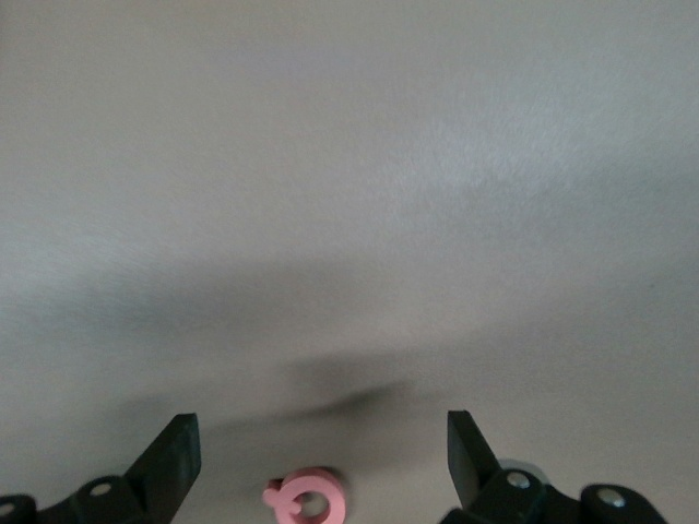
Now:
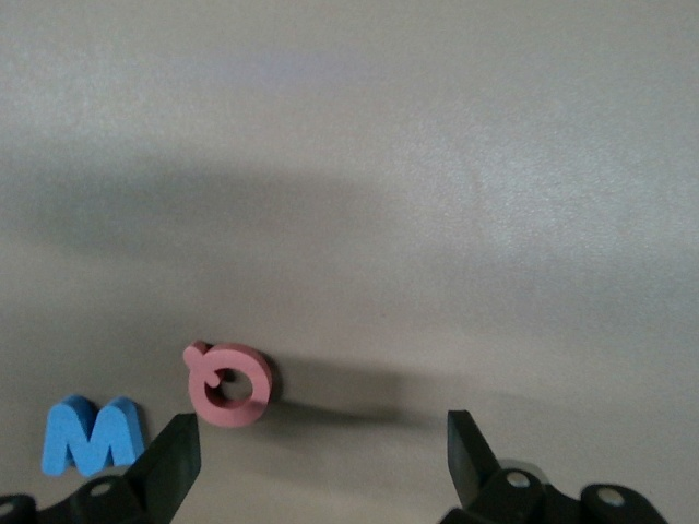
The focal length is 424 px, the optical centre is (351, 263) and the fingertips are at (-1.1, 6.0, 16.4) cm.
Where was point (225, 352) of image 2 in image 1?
[295, 481]
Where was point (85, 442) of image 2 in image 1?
out of view
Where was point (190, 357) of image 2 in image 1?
[269, 497]
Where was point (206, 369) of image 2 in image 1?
[286, 501]
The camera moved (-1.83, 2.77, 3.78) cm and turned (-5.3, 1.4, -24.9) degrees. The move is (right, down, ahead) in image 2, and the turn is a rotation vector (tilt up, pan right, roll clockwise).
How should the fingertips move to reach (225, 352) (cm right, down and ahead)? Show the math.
Same point in image 1: (295, 481)
Lens distortion: small
With the camera's turn undone = (295, 481) rotated by (5.3, -1.4, 24.9) degrees = (211, 392)
Shift in y = 392 - 352 = 40 px
Pixels from centre = 392 - 263 = 129 px
Depth = (focal length * move down - pixels from centre * move ahead) / shift = (424 * 2.77 - 129 * 3.78) / 40 = (1174.48 - 487.62) / 40 = 686.86 / 40 = 17.2 cm
Right of the camera = (x - centre x) * depth / focal length = (225 - 351) * 17.2 / 424 = -5.1 cm
Down from the camera = (y - centre y) * depth / focal length = (352 - 263) * 17.2 / 424 = 3.6 cm
From the fingertips = (right, down, depth) - fingertips = (-5.1, 3.6, 17.2) - (-1.1, 6.0, 16.4) = (-4.0, -2.4, 0.8) cm
Between the fingers? no
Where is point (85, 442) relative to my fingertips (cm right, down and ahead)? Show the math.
Same point in image 1: out of view, so can't triangulate
Estimated depth: about 16.8 cm
Right of the camera: about -10.7 cm
Down from the camera: about 7.2 cm
From the fingertips = (right, down, depth) - fingertips = (-10.7, 7.2, 16.8) - (-1.1, 6.0, 16.4) = (-9.6, 1.2, 0.4) cm
Between the fingers? no
